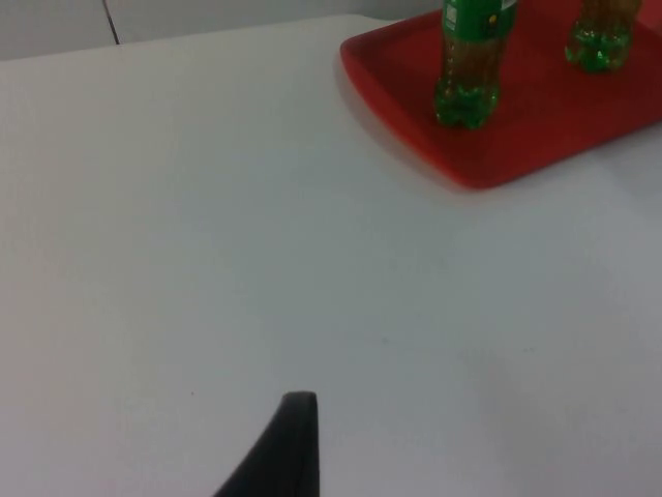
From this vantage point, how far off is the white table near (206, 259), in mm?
It's roughly 520 millimetres from the lens.
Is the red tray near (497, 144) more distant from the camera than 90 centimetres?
No
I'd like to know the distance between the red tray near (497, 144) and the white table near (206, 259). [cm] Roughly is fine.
Straight line: 29 centimetres.
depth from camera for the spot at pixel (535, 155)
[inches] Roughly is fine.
Around 23 inches.
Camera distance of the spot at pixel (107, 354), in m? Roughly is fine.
I'd estimate 0.46 metres.
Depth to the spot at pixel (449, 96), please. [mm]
Looks like 589 millimetres.
